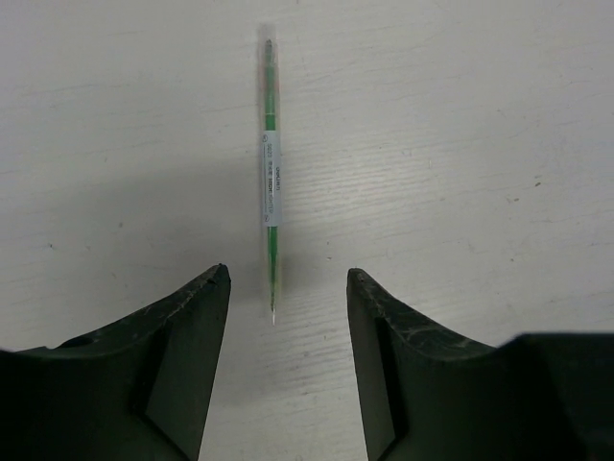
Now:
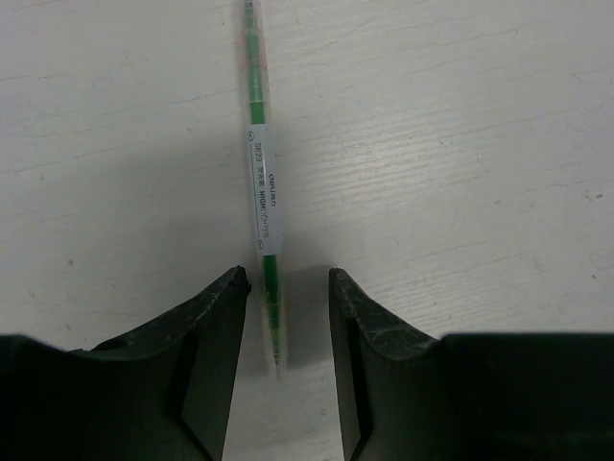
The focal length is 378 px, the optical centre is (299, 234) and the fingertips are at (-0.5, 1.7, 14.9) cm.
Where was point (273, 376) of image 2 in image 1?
[269, 322]
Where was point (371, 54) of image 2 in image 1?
[354, 86]
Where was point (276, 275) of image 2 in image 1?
[276, 242]
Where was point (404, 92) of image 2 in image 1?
[377, 115]
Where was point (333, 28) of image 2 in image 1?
[328, 66]
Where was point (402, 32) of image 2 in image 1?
[377, 72]
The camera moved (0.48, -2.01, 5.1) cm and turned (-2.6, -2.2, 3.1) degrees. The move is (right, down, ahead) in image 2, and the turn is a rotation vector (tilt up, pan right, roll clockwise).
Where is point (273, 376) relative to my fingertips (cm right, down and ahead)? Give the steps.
In image 1: (269, 322)
Lens distortion: small
Without the rotation = (269, 322) rotated by (2.6, 2.2, -3.1) degrees = (288, 305)
Disparity in y = 305 − 376 = -71 px
Pixels from centre = 305 − 234 = 71 px
Depth = (focal length × move down − pixels from centre × move ahead) / disparity = (378 × (-2.01) − 71 × 5.1) / (-71) = (-759.78 − 362.1) / (-71) = -1121.88 / (-71) = 15.8 cm
Right of the camera = (x − centre x) × depth / focal length = (273 − 299) × 15.8 / 378 = -1.1 cm
Down from the camera = (y − centre y) × depth / focal length = (376 − 234) × 15.8 / 378 = 5.9 cm
Offset = (right, down, depth) − fingertips = (-1.1, 5.9, 15.8) − (-0.5, 1.7, 14.9) = (-0.6, 4.2, 0.9) cm
Between the fingers? no
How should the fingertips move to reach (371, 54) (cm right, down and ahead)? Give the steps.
In image 1: (354, 86)
Lens distortion: small
Without the rotation = (354, 86) rotated by (2.6, 2.2, -3.1) degrees = (361, 62)
Disparity in x = 361 − 371 = -10 px
Pixels from centre = 361 − 299 = 62 px
Depth = (focal length × move right − pixels from centre × move ahead) / disparity = (378 × 0.48 − 62 × 5.1) / (-10) = (181.44 − 316.2) / (-10) = -134.76 / (-10) = 13.5 cm
Right of the camera = (x − centre x) × depth / focal length = (371 − 299) × 13.5 / 378 = 2.6 cm
Down from the camera = (y − centre y) × depth / focal length = (54 − 234) × 13.5 / 378 = -6.4 cm
Offset = (right, down, depth) − fingertips = (2.6, -6.4, 13.5) − (-0.5, 1.7, 14.9) = (3.1, -8.1, -1.4) cm
Between the fingers? no
